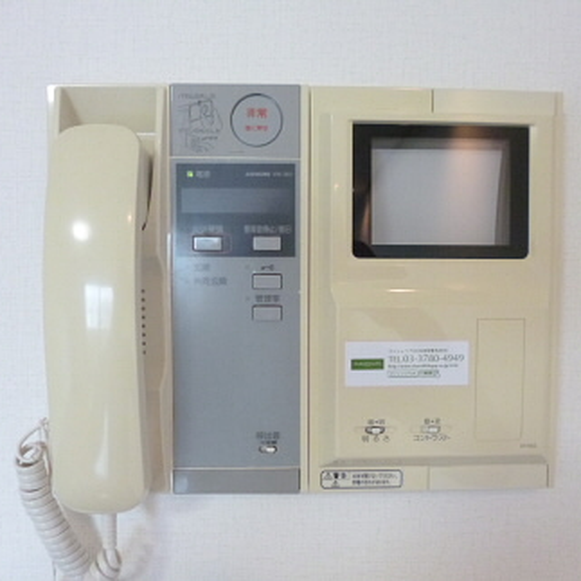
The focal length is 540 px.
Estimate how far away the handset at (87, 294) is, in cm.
29.1
